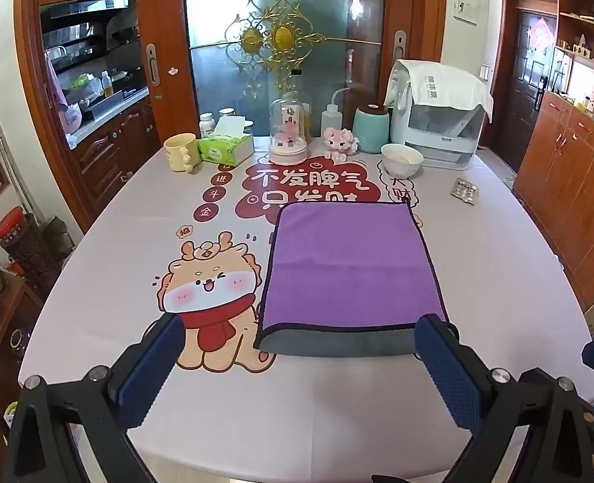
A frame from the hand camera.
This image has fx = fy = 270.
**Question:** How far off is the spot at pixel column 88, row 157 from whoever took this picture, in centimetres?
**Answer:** 119.5cm from the camera.

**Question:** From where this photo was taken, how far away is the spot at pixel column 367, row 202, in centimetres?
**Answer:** Looks like 59.5cm.

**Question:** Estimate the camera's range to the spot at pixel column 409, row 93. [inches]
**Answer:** Somewhere near 22.9in.

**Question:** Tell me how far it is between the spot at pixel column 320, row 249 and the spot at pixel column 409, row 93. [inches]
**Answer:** 18.5in or so.

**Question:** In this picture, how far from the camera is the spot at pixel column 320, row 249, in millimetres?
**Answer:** Approximately 492mm.

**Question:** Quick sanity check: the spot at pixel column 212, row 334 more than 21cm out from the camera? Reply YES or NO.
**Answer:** YES

